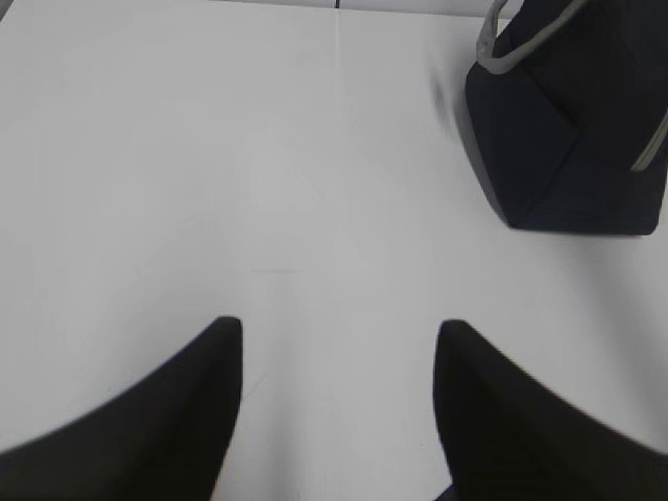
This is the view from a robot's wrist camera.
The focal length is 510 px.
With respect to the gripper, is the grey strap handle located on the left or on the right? Right.
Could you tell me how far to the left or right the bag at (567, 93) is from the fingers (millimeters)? 184 mm right.
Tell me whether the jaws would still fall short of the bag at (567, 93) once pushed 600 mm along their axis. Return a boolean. False
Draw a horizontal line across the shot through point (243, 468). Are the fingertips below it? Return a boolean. False.
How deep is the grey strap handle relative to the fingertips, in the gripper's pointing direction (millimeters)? 414 mm.
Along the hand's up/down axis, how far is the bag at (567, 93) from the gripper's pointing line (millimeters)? 28 mm up.
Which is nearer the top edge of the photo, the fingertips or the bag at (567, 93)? The bag at (567, 93).
